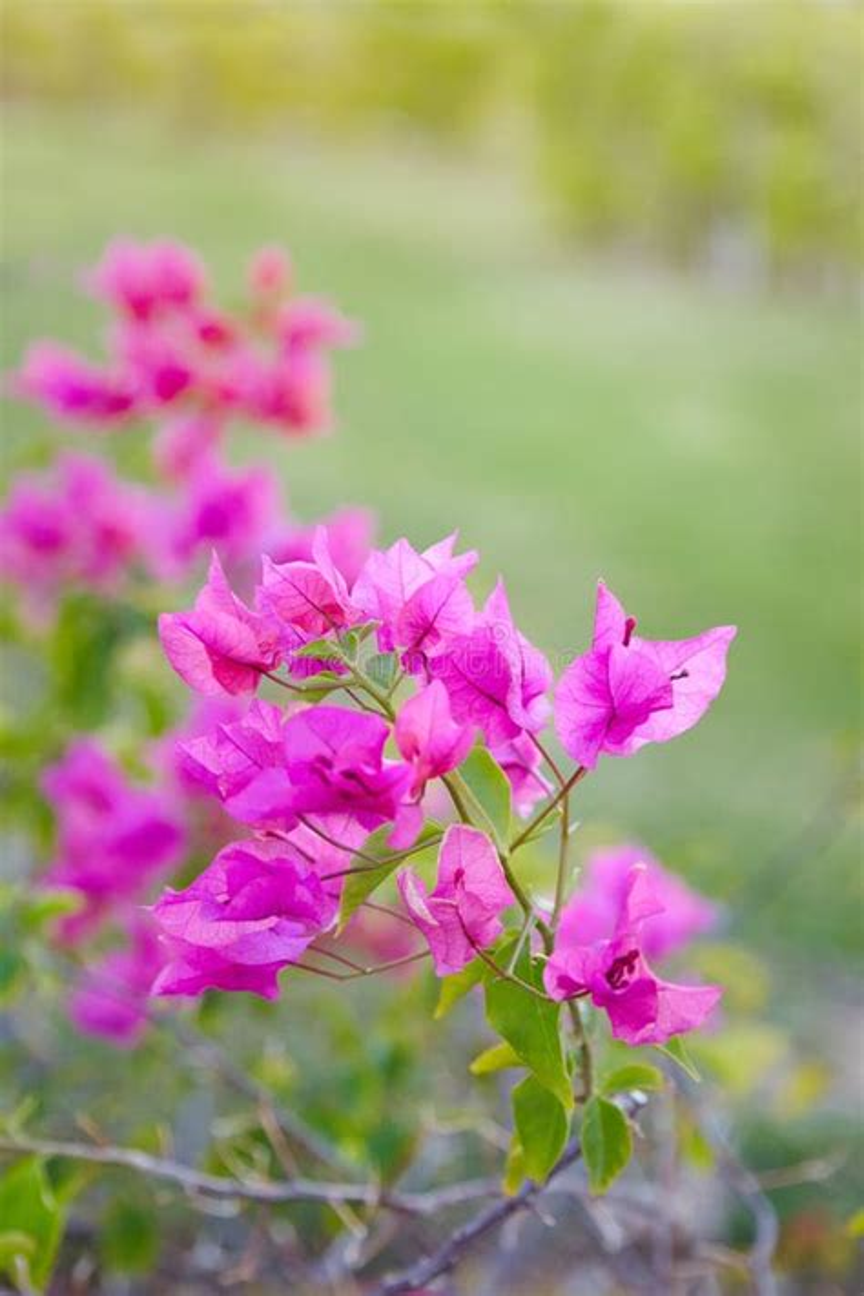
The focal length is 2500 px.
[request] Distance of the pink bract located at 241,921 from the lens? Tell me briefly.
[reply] Looks like 56.2 cm.
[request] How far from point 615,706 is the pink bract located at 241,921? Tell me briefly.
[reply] Close to 9.8 cm.
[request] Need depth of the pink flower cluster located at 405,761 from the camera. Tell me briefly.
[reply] Roughly 55.1 cm.
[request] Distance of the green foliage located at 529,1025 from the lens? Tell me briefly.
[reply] Roughly 57.8 cm.
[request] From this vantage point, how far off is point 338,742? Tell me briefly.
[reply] Close to 53.8 cm.
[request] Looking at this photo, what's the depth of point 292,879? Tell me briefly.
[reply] Estimated at 56.6 cm.
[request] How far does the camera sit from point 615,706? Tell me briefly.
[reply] Point 615,706 sits about 57.4 cm away.
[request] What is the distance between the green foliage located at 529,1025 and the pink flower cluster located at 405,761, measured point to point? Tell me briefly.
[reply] About 7.4 cm.
